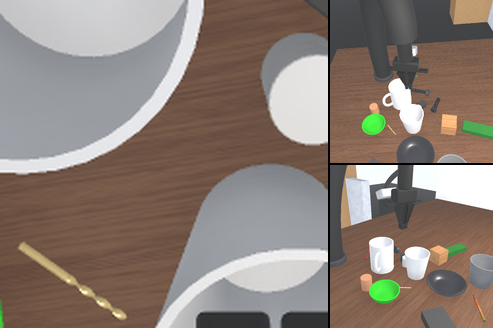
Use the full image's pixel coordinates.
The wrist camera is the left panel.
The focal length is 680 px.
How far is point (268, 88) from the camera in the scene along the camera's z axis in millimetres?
206

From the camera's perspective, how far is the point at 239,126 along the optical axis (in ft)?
0.795

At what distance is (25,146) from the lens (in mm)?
152

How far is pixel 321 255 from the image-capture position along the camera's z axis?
16.4 cm

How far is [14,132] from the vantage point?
16.0 cm

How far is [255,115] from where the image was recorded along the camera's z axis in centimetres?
24.0
